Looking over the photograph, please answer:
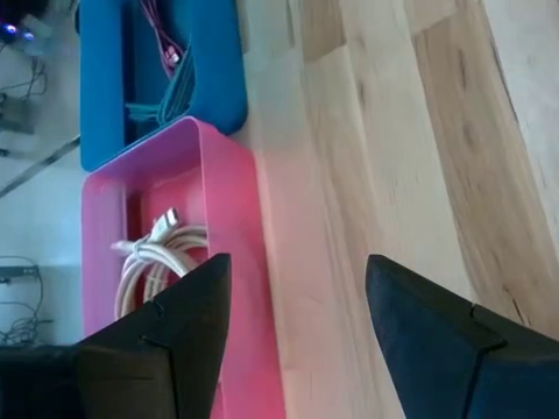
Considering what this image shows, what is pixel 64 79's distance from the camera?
2.693m

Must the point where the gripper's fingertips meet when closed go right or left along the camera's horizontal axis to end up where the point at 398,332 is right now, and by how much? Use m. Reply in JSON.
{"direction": "right", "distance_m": 0.020}

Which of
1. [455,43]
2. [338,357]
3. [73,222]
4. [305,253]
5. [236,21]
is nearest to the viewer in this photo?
[455,43]

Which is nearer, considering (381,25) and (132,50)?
(381,25)

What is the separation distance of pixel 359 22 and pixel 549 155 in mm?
159

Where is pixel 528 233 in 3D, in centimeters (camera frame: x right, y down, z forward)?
(13.2, 1.3, 20.3)

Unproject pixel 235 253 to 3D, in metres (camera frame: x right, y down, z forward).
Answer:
(-0.032, 0.032, 0.278)

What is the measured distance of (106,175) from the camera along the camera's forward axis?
0.374m

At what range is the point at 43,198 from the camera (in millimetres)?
2679

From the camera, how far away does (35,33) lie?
2796mm

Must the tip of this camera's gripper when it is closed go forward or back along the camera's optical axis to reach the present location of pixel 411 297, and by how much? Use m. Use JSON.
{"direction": "back", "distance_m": 0.030}

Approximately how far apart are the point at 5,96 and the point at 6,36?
18.59 inches

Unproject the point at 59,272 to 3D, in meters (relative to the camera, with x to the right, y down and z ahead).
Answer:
(-1.437, 0.416, 2.407)

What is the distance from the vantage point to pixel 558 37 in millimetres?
204

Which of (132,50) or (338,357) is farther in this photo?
(132,50)

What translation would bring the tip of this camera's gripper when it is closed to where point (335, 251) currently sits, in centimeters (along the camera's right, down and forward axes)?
(3.3, 1.0, 16.1)

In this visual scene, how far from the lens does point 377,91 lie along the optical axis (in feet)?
0.869

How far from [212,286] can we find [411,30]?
0.243 m

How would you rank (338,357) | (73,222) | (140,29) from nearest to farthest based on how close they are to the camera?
(338,357) < (140,29) < (73,222)

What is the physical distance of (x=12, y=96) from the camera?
302.5cm

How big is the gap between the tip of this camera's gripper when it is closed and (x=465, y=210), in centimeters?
15.3

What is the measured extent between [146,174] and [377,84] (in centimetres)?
24.0

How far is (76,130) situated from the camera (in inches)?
98.00

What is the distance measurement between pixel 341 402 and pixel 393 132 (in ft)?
0.610

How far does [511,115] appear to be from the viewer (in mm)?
213

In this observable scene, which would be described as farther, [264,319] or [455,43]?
[264,319]

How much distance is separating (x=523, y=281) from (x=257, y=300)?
173 millimetres
